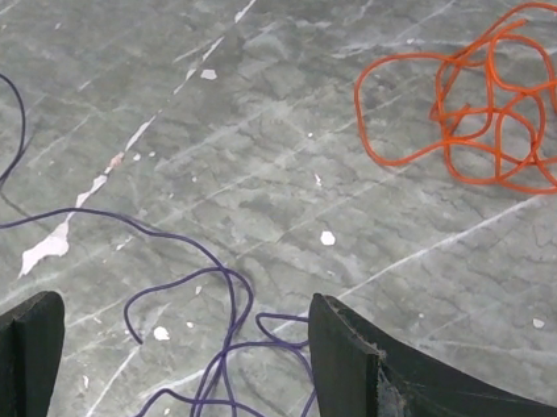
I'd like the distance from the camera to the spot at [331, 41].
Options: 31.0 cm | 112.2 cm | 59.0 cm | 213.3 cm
31.0 cm

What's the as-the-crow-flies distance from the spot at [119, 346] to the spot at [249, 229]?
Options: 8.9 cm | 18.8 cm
8.9 cm

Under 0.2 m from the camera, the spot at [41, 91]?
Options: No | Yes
No

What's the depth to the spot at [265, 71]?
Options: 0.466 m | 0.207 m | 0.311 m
0.311 m

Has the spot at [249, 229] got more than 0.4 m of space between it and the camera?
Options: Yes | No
No

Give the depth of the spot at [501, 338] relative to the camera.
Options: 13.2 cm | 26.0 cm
26.0 cm

